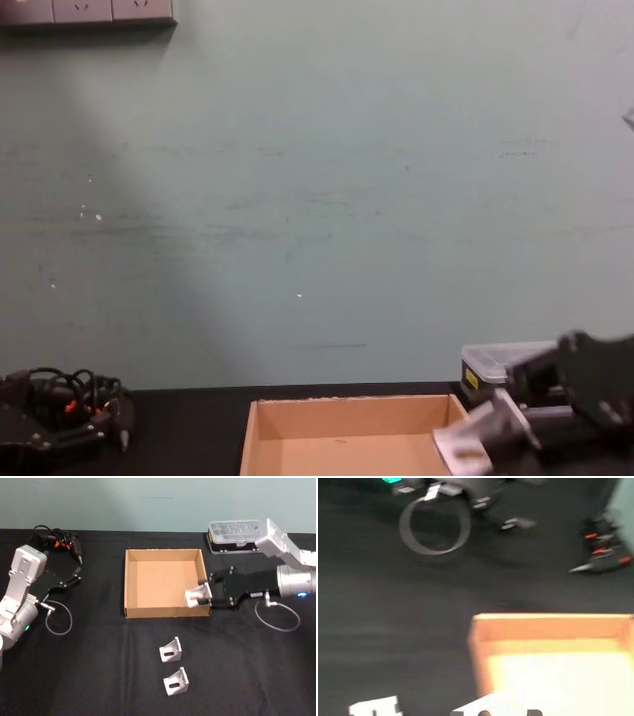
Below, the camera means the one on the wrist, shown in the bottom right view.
> What's the distance to point x=382, y=628 from the camera position?
(A) 0.230 m
(B) 0.352 m
B
> Point x=335, y=637 from the box at x=576, y=692, distance?
(A) 0.403 m
(B) 0.268 m
(C) 0.606 m
B
> How far is the box at x=576, y=692 from me, looking through this camera?
(A) 0.100 m
(B) 0.054 m
(C) 0.344 m
(D) 0.185 m
C
> What is the depth value of point x=337, y=588?
(A) 4.047 m
(B) 0.381 m
(C) 1.842 m
(D) 0.838 m
B
> Work out how far point x=433, y=527 is from the camera's viewpoint.
(A) 0.507 m
(B) 0.231 m
A
> camera to point x=367, y=714 distance pls
(A) 0.269 m
(B) 0.041 m
(C) 0.076 m
(D) 0.143 m
A
